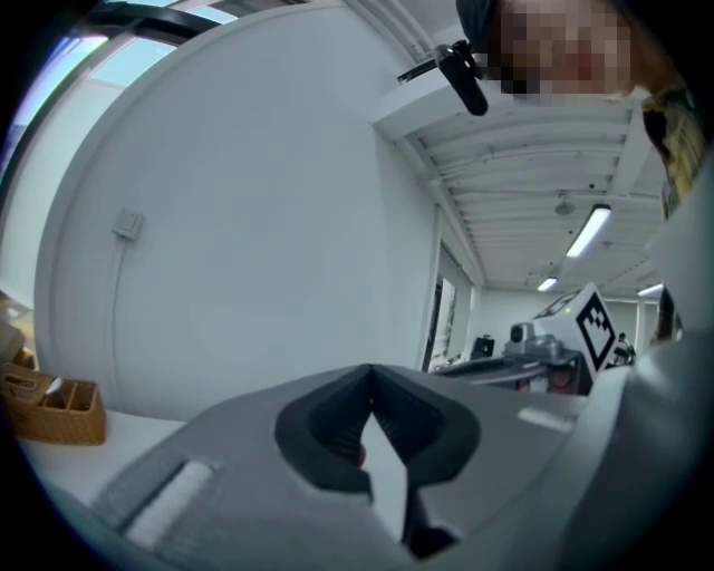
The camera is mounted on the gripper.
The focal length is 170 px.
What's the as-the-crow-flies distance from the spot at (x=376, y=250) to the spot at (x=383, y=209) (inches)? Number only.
11.7

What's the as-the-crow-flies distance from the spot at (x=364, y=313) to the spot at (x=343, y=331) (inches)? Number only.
7.0

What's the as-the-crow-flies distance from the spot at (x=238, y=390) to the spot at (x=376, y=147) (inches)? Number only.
61.3

